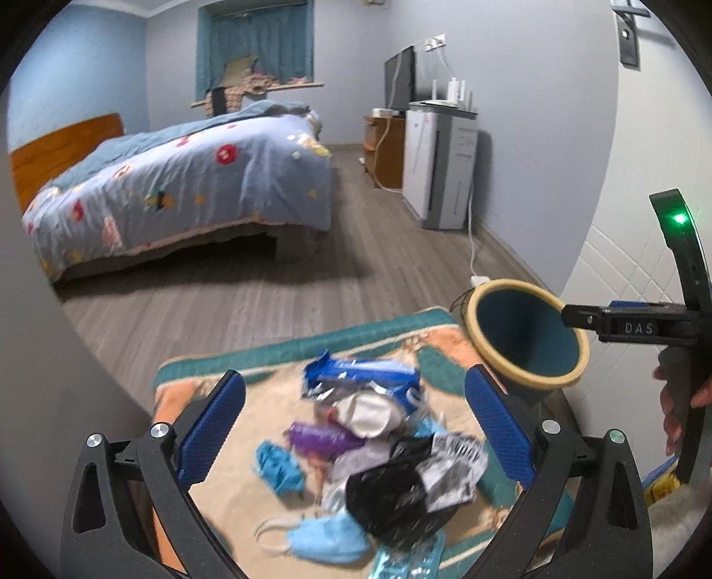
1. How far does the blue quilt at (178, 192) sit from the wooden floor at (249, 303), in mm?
489 millimetres.
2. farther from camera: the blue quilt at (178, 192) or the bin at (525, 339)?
The blue quilt.
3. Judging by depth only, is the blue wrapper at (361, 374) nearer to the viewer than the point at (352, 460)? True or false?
False.
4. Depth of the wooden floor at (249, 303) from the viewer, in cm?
84.6 centimetres.
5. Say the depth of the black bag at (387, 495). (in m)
0.201 metres.
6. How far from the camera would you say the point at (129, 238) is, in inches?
31.8 inches.
